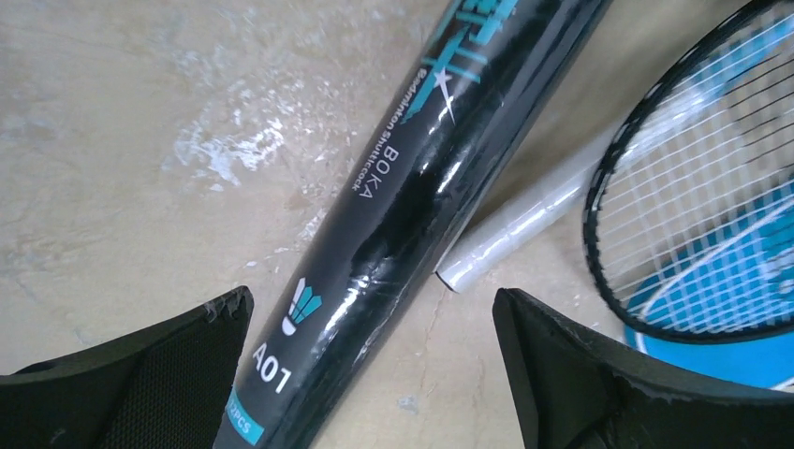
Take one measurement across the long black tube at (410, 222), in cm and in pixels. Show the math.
Actual size ~ 5.9 cm
Edge pixels: (347, 182), (448, 247)
Apparent size = sqrt((448 - 347)**2 + (247 - 182)**2) = 120 px
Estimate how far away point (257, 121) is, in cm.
23.9
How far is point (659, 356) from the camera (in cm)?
25.2
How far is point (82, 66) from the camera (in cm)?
23.4
